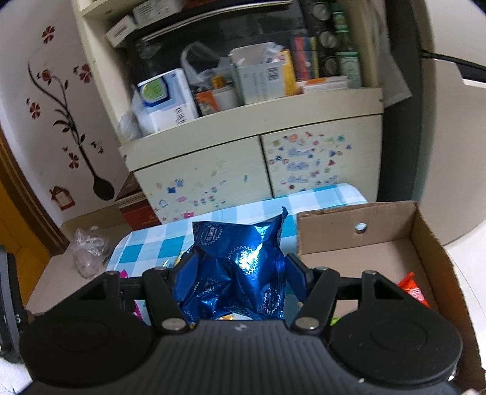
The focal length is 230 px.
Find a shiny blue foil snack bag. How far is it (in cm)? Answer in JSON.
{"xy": [239, 267], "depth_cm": 12.3}
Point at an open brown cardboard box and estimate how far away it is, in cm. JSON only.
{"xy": [331, 232], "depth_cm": 30.0}
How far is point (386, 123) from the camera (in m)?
0.445
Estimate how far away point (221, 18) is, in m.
0.347
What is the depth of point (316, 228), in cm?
29.9
